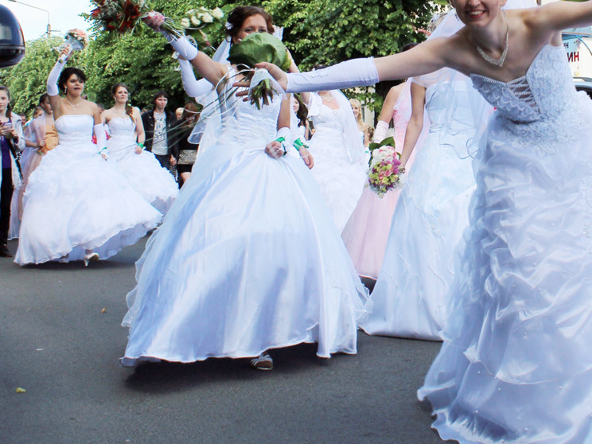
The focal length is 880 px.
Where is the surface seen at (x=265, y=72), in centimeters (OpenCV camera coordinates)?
(-13, -65, 381)

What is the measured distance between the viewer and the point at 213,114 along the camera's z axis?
5.76 meters

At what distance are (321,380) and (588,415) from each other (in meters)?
1.75

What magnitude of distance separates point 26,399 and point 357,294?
2139 mm

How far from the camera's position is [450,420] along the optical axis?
4.18 metres

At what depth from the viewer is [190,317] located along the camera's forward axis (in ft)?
16.4

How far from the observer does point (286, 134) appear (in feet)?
19.4

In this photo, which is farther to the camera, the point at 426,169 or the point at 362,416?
the point at 426,169

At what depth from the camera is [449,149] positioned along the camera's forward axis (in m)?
6.74

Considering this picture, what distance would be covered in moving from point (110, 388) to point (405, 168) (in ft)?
10.6

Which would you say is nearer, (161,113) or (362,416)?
(362,416)

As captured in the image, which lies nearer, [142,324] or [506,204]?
[506,204]

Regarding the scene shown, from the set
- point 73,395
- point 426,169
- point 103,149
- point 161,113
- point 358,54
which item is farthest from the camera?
point 358,54

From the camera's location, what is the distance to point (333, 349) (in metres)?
5.54

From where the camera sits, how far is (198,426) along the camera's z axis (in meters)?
4.36

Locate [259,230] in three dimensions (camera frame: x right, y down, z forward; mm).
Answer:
(-224, 50, 5349)

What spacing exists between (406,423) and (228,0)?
102ft

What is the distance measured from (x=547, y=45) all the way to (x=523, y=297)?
114cm

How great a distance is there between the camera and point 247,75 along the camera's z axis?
4.62 m

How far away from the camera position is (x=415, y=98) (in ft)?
22.1

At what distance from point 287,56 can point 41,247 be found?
6121mm

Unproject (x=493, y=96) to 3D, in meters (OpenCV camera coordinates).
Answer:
(0.93, -0.59, 4.08)

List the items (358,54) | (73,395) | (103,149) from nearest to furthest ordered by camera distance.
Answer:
(73,395) < (103,149) < (358,54)
